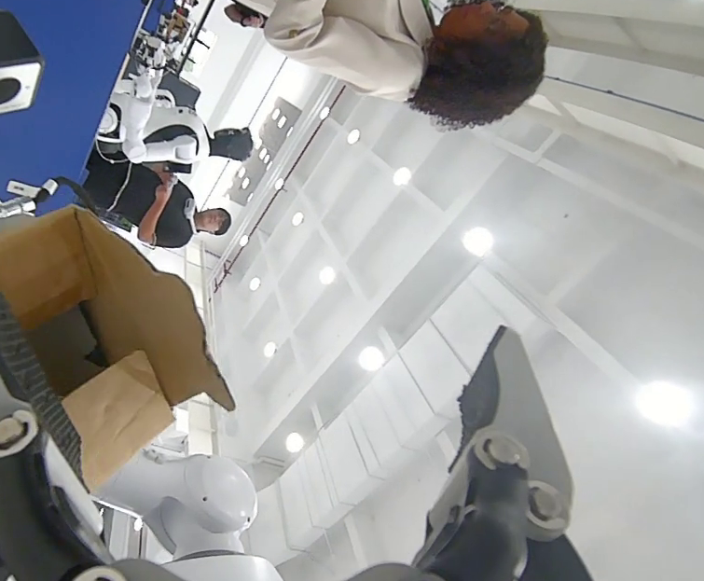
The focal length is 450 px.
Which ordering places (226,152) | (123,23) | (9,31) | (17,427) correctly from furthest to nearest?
(226,152)
(123,23)
(9,31)
(17,427)

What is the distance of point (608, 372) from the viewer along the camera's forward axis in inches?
145.84

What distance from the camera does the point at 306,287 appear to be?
20.419 feet

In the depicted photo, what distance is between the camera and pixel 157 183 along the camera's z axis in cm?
252.5

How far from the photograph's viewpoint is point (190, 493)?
0.535 m

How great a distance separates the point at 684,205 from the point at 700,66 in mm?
1075

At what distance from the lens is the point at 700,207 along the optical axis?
378.7 centimetres

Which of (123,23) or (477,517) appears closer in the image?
(477,517)

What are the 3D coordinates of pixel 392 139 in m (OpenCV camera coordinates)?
(0.506, -1.968, 6.111)

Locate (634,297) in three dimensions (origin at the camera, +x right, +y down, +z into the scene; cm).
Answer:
(216.1, 5.4, 386.4)

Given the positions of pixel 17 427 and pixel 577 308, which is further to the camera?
pixel 577 308

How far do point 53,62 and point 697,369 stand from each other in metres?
4.020

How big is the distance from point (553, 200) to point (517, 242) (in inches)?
19.66

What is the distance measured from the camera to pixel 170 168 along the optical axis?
7.558ft

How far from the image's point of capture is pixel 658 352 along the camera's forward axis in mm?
3590

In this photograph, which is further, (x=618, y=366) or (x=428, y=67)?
(x=618, y=366)

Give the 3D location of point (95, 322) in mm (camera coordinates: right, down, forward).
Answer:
(-92, 11, 147)

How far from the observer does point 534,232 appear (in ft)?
15.399

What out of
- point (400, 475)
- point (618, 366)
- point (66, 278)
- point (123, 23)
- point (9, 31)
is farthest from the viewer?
point (400, 475)

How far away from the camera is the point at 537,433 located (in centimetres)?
9.8

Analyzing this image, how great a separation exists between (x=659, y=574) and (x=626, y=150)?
3.257m

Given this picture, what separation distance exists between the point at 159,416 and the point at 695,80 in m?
4.860

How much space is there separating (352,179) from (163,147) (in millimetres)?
4270
